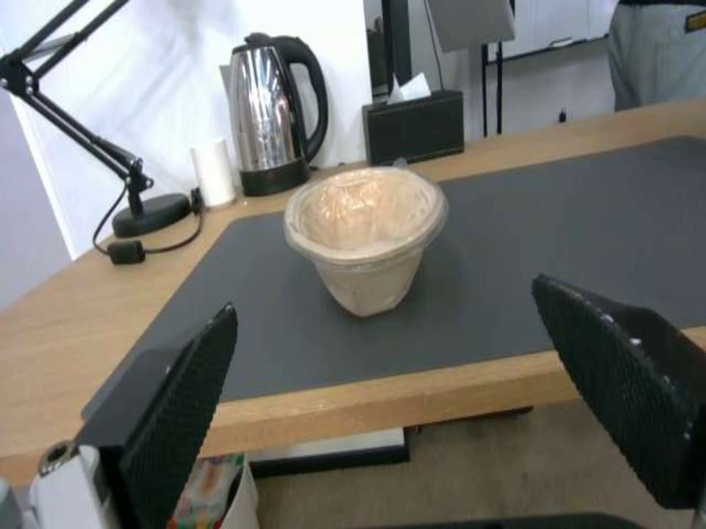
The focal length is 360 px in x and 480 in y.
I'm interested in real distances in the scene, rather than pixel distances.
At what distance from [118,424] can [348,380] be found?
18.4 centimetres

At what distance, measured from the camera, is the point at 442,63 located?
8.445ft

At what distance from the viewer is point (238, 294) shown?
386mm

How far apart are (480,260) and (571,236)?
10.4cm

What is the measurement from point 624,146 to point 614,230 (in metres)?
0.32

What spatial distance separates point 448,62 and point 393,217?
8.236 feet

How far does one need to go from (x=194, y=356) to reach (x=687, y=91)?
51.18 inches

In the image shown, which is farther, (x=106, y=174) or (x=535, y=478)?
(x=535, y=478)

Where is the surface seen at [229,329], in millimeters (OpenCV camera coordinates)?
(-37, 13, 108)

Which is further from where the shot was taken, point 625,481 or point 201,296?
point 625,481

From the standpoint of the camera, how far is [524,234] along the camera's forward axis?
0.39 meters

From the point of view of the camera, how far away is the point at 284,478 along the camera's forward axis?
1.21m

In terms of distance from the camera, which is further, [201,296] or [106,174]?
[106,174]

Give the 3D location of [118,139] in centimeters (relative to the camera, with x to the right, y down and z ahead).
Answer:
(-56.9, -24.3, 85.9)

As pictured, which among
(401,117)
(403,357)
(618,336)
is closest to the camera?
(618,336)

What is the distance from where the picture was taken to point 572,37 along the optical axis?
2353 millimetres

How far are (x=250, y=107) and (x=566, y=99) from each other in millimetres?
2720

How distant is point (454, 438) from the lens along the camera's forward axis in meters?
1.24

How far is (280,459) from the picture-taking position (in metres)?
1.25

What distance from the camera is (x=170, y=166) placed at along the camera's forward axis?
0.88 m

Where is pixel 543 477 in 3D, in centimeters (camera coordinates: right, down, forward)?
(59.2, 47.6, 108.8)

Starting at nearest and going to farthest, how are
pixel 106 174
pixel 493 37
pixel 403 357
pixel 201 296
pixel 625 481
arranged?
1. pixel 403 357
2. pixel 201 296
3. pixel 106 174
4. pixel 625 481
5. pixel 493 37

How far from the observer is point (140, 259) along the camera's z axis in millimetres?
535
